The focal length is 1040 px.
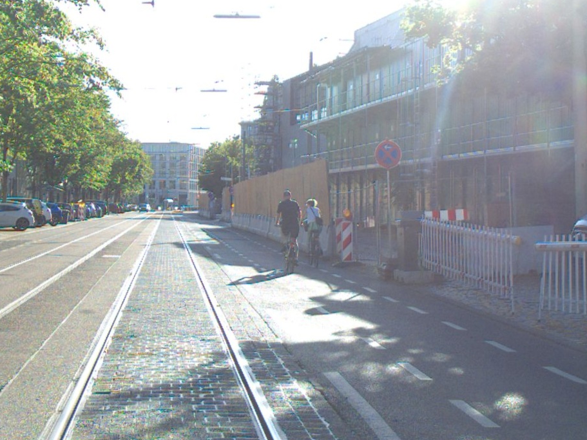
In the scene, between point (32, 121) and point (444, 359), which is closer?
point (444, 359)

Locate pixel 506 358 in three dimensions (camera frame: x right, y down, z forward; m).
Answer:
(2.28, 1.41, 11.22)

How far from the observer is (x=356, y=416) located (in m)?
7.88

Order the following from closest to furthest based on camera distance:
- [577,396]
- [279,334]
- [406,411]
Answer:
[406,411]
[577,396]
[279,334]

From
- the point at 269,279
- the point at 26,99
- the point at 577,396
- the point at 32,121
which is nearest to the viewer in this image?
the point at 577,396

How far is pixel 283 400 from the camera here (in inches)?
329

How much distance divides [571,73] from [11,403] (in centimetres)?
1894

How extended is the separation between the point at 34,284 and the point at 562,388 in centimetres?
1274

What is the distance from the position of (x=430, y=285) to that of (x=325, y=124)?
40.4 m

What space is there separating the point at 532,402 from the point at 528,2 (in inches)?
644

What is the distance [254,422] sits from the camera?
24.7ft

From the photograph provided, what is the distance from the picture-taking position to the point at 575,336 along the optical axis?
1312cm

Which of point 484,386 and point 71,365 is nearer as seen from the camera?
point 484,386

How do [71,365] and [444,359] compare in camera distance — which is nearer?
[71,365]

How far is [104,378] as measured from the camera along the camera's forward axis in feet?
30.2

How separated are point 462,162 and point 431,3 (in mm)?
15984

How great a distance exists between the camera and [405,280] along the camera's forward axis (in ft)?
71.1

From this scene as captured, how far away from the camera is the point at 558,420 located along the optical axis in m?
7.97

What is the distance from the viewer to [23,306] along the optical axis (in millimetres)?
15292

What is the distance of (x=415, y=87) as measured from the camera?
43151 millimetres

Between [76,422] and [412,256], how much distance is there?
48.9ft

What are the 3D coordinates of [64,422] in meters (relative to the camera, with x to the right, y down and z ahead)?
(-1.63, 1.37, 7.39)

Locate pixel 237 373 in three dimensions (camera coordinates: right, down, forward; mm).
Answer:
(-519, 1351, 9631)
